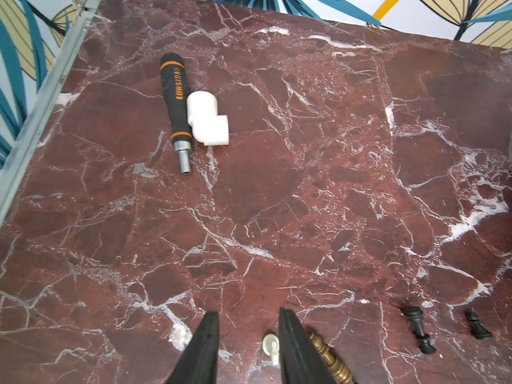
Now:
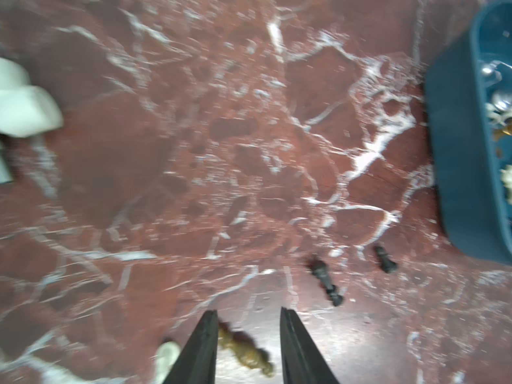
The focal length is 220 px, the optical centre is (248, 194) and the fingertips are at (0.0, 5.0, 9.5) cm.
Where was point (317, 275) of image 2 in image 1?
[409, 318]
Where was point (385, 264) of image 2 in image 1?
[477, 330]
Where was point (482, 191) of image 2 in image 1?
out of view
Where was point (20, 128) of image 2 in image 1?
[209, 140]
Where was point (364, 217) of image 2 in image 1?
[456, 280]
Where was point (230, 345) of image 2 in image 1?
[325, 356]
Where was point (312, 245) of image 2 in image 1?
[405, 290]
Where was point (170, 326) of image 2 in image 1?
[275, 321]
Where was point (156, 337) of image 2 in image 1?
[262, 326]
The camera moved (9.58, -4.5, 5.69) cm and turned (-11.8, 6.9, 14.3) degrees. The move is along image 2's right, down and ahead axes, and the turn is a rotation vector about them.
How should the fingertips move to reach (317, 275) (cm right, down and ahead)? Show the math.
Same point in image 1: (409, 318)
Lens distortion: small
Corrected for the turn = (409, 318) rotated by (11.8, -6.9, -14.3) degrees = (379, 224)
Shift in x = 379 - 317 = 62 px
Pixels from centre = 379 - 248 = 131 px
Depth = (focal length * move right - pixels from centre * move ahead) / shift = (220 * 9.58 - 131 * 5.69) / 62 = (2107.6 - 745.39) / 62 = 1362.21 / 62 = 22.0 cm
Right of the camera: about 6.9 cm
Down from the camera: about 7.6 cm
Offset = (right, down, depth) - fingertips = (6.9, 7.6, 22.0) - (0.0, 5.0, 9.5) = (6.9, 2.6, 12.5) cm
If I closed now, would that point be between the fingertips? no
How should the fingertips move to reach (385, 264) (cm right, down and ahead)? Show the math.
Same point in image 1: (477, 330)
Lens distortion: small
Corrected for the turn = (477, 330) rotated by (11.8, -6.9, -14.3) degrees = (431, 218)
Shift in x = 431 - 385 = 46 px
Pixels from centre = 431 - 248 = 183 px
Depth = (focal length * move right - pixels from centre * move ahead) / shift = (220 * 9.58 - 183 * 5.69) / 46 = (2107.6 - 1041.27) / 46 = 1066.33 / 46 = 23.2 cm
Right of the camera: about 14.5 cm
Down from the camera: about 7.0 cm
Offset = (right, down, depth) - fingertips = (14.5, 7.0, 23.2) - (0.0, 5.0, 9.5) = (14.5, 2.0, 13.7) cm
If I closed now, would that point be between the fingertips? no
